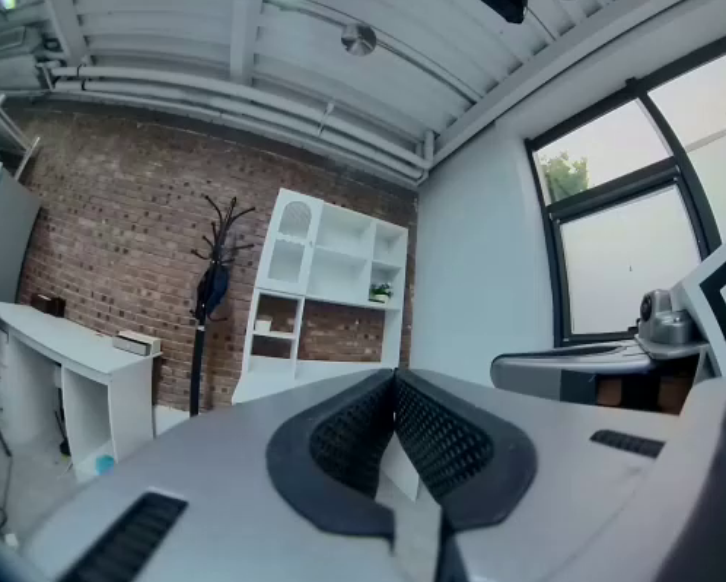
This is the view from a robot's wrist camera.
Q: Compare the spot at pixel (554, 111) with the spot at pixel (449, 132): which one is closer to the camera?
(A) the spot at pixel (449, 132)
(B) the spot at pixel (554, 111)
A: B
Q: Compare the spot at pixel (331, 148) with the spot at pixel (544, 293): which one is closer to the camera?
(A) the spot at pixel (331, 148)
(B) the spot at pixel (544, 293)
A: B
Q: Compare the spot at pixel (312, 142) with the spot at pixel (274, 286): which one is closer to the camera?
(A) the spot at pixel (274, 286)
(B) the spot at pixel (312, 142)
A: A
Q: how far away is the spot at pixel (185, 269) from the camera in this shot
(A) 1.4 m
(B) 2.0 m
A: A
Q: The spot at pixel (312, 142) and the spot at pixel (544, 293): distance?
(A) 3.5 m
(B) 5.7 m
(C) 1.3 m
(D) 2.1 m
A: D
